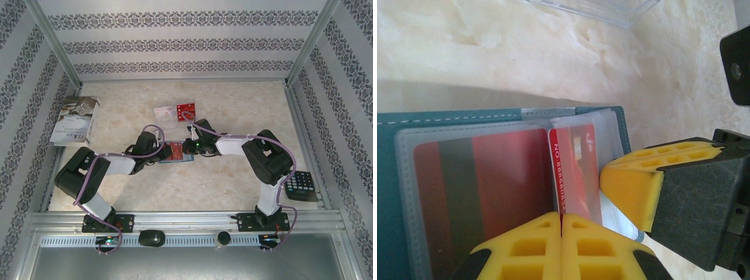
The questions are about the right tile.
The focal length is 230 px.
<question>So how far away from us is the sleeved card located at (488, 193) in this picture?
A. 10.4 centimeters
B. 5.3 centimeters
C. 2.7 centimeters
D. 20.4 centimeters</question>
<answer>A.</answer>
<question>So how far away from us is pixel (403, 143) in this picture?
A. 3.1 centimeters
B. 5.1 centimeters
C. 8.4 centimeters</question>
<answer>C.</answer>
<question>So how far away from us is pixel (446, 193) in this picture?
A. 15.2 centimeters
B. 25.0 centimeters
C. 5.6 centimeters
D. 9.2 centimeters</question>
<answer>D.</answer>
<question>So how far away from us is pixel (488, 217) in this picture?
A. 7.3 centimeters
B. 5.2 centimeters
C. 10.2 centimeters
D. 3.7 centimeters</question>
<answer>C.</answer>
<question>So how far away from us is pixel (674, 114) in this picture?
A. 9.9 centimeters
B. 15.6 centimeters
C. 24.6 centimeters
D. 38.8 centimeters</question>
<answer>C.</answer>
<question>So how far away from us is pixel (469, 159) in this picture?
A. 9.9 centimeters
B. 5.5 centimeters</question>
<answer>A.</answer>
